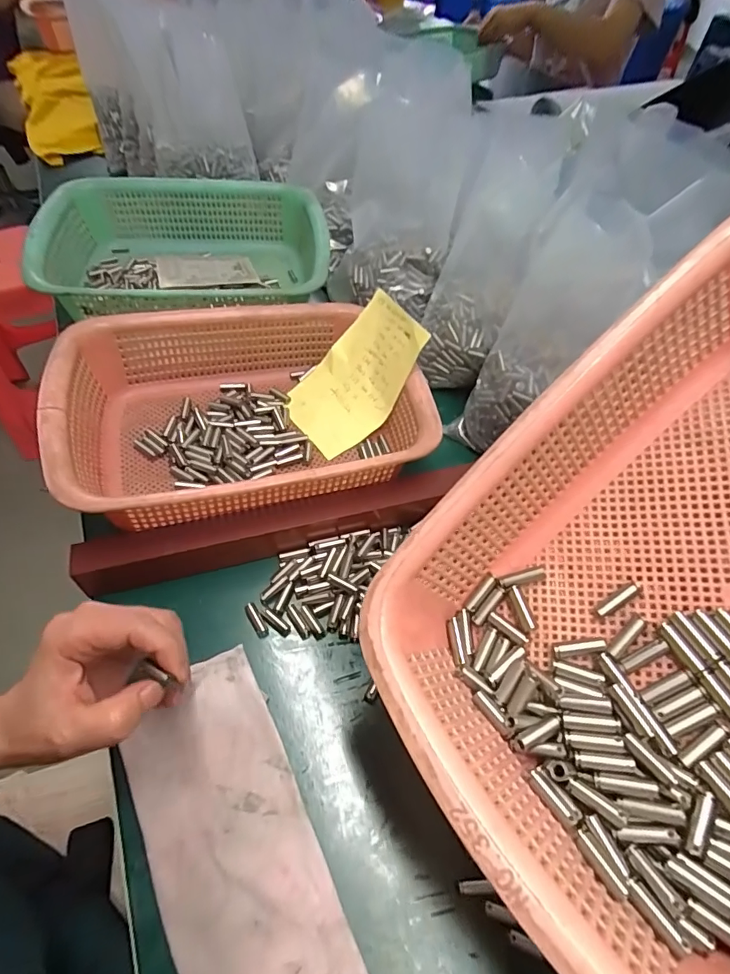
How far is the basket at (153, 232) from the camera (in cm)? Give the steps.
Endpoints: (21, 257), (329, 232)
True size: about 34.6 cm
Size in pixels = sqrt((329 - 21)^2 + (257 - 232)^2) = 309 px
Focal length: about 480 px
Distance = focal length * true size / size in pixels = 480 * 34.6 / 309 = 53.7 cm
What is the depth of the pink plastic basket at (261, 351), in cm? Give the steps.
Endpoints: (38, 444), (435, 400)
True size: about 34.4 cm
Size in pixels = sqrt((435 - 38)^2 + (444 - 400)^2) = 399 px
Distance = focal length * true size / size in pixels = 480 * 34.4 / 399 = 41.4 cm
